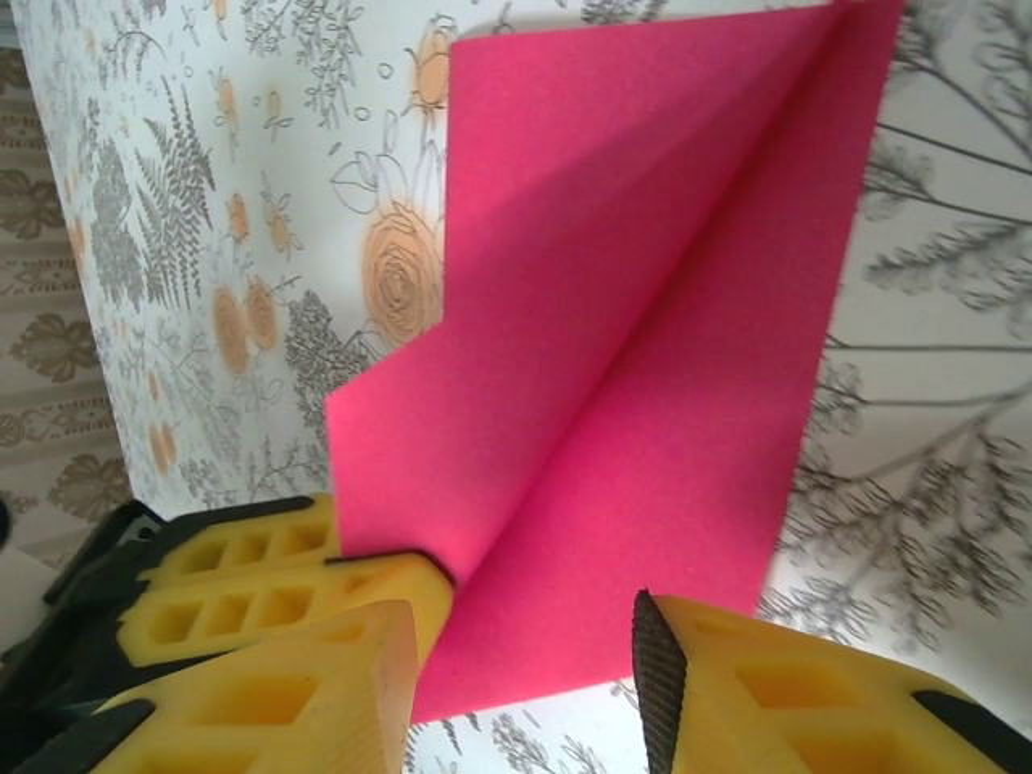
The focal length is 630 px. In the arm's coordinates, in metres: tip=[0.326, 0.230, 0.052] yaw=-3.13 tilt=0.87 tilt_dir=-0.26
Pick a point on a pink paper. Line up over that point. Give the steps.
Pink paper: at (586, 442)
Going straight down, the gripper lands at: (674, 547)
Gap right in the picture: about -0.019 m
Gap up in the picture: about 0.017 m
Picture right, in the arm's axes = (cos(yaw), sin(yaw)) = (cos(-3.13), sin(-3.13)) = (-1.000, -0.012)
Picture up, in the arm's axes = (-sin(yaw), cos(yaw)) = (0.012, -1.000)
Move = gap right * picture right + gap up * picture up = -0.019 * (-1.000, -0.012) + 0.017 * (0.012, -1.000) = (0.019, -0.017) m
Target = tip + move = (0.326, 0.230) + (0.019, -0.017) = (0.345, 0.213) m
Length of the move = sqrt(0.019^2 + (-0.017)^2) = 0.025 m
Lined up before moving (within 0.02 m)? 0.025 >= 0.02, so no
